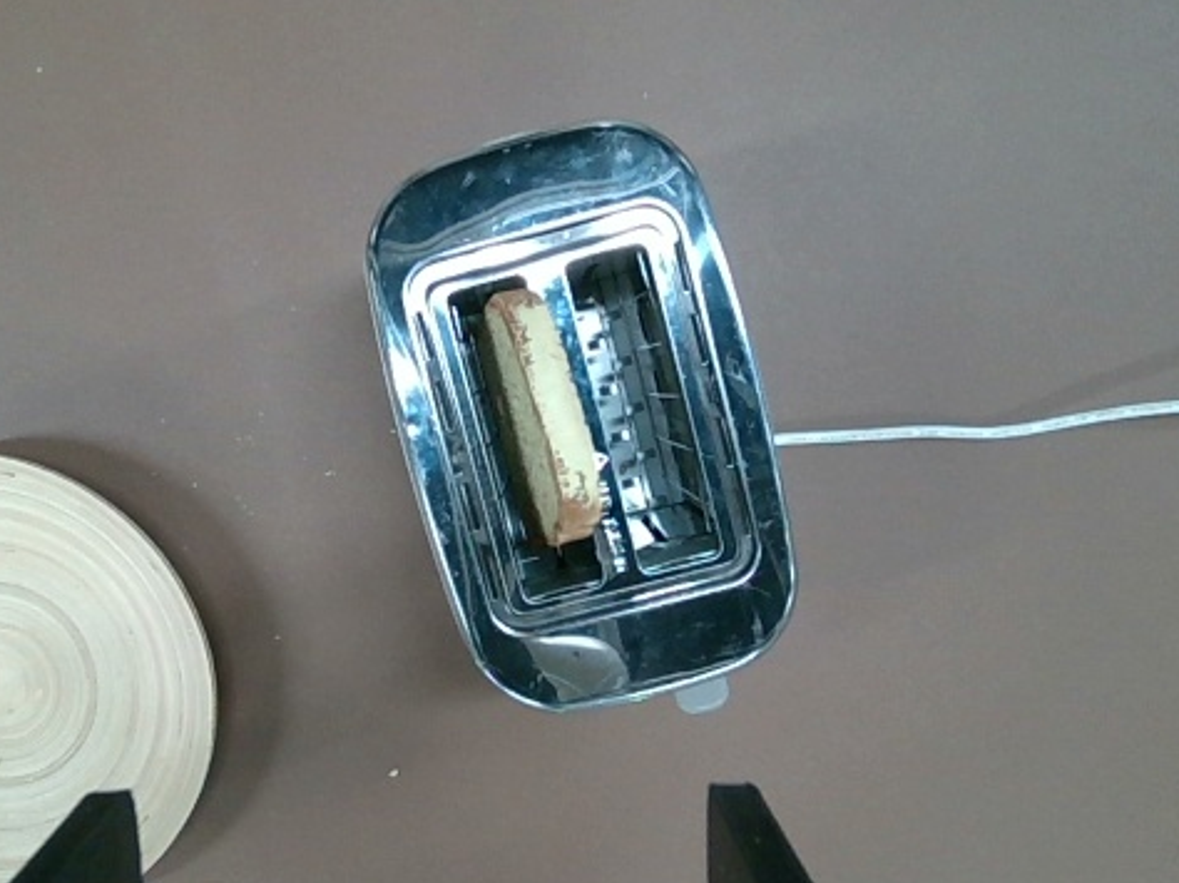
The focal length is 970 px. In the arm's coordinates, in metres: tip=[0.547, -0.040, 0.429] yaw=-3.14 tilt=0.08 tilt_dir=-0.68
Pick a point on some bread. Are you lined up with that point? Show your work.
Bread: at (550, 461)
Going straight down, the gripper lands at: (497, 553)
Error right in the image ≈ 0.024 m
Error up in the image ≈ 0.042 m
Image right, in the arm's axes = (cos(yaw), sin(yaw)) = (cos(-3.14), sin(-3.14)) = (-1.000, -0.002)
Image up, in the arm's axes = (-sin(yaw), cos(yaw)) = (0.002, -1.000)
Move = error right × image right + error up × image up = 0.024 × (-1.000, -0.002) + 0.042 × (0.002, -1.000) = (-0.024, -0.042) m
New position = tip + move = (0.547, -0.040) + (-0.024, -0.042) = (0.523, -0.082) m
Length of the move = √((-0.024)² + (-0.042)²) = 0.048 m
Lined up (within 0.02 m)? 0.048 ≥ 0.02, so no
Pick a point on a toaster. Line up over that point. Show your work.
Toaster: at (590, 220)
Going straight down, the gripper lands at: (497, 553)
Error right in the image ≈ 0.041 m
Error up in the image ≈ 0.141 m
Image right, in the arm's axes = (cos(yaw), sin(yaw)) = (cos(-3.14), sin(-3.14)) = (-1.000, -0.002)
Image up, in the arm's axes = (-sin(yaw), cos(yaw)) = (0.002, -1.000)
Move = error right × image right + error up × image up = 0.041 × (-1.000, -0.002) + 0.141 × (0.002, -1.000) = (-0.041, -0.141) m
New position = tip + move = (0.547, -0.040) + (-0.041, -0.141) = (0.506, -0.181) m
Length of the move = √((-0.041)² + (-0.141)²) = 0.147 m
Lined up before the move (within 0.02 m)? 0.147 ≥ 0.02, so no
